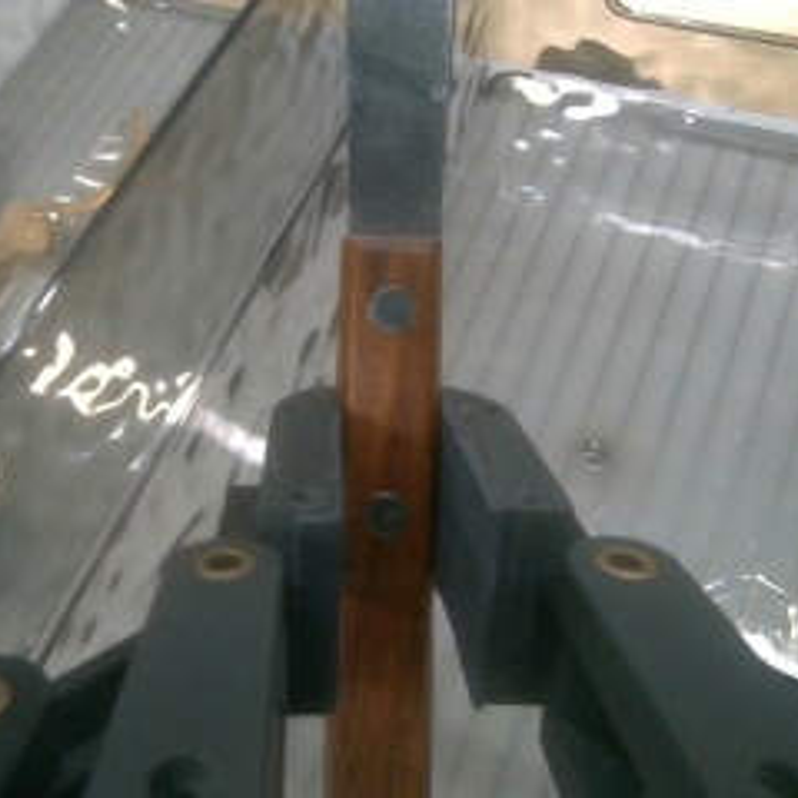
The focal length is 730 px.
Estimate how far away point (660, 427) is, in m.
0.199
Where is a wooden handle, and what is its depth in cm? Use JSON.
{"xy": [387, 344], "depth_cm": 8.4}
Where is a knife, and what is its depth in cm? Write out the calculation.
Location: (397, 58)
Endpoints: (339, 397), (436, 400)
Size in the image = sqrt((436 - 339)^2 + (400 - 397)^2) = 97 px
Actual size: about 1.1 cm
Distance = focal length * actual size / size in the image = 730 * 1.1 / 97 = 8.3 cm
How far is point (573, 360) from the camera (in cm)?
21.1
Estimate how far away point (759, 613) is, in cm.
17.6
